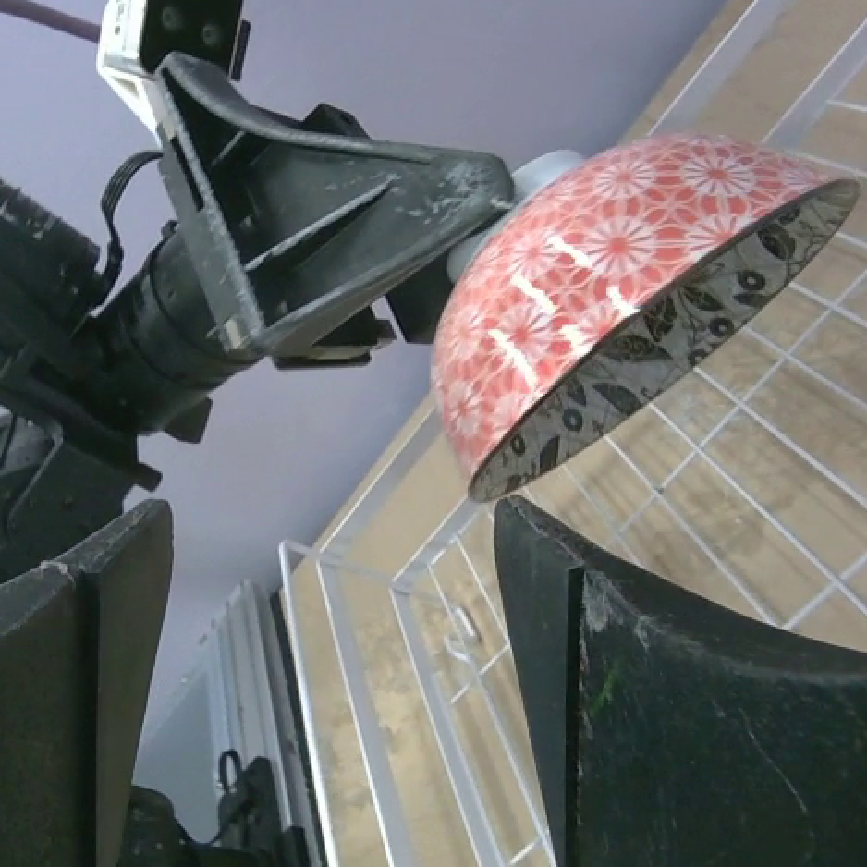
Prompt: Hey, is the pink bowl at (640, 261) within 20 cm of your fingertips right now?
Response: yes

